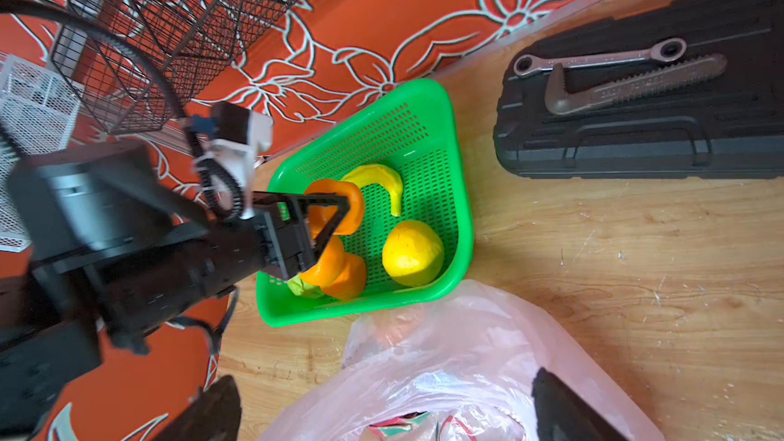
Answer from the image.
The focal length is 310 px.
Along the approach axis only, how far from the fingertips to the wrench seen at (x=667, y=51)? 226 mm.
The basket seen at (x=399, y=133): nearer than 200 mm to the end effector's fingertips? No.
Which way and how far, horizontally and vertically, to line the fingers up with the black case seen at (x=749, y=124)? Right: 264 mm; up: 42 mm.
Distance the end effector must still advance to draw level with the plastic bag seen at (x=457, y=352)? 113 mm.
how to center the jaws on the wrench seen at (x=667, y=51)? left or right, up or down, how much Right: 242 mm; up: 85 mm.
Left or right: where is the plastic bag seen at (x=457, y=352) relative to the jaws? Right.
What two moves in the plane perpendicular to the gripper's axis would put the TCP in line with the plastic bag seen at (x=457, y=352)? Right: 59 mm; down: 120 mm.
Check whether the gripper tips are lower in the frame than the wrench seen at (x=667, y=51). Yes.
